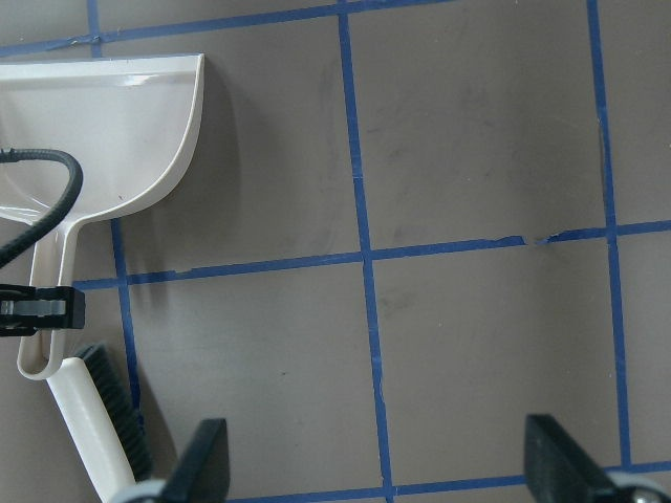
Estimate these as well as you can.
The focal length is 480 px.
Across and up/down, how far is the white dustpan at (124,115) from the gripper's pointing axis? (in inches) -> 8.6 to the left, then 6.3 up
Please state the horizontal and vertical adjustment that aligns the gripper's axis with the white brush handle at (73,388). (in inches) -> 9.8 to the left, then 3.5 down
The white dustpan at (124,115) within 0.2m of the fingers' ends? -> no
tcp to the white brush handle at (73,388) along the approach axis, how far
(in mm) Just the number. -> 265
